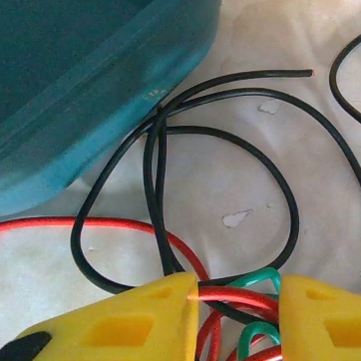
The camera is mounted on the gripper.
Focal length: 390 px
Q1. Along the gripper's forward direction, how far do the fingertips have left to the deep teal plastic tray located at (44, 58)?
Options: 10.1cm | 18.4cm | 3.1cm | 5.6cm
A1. 10.1cm

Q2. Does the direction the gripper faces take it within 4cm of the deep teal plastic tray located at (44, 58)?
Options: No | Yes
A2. No

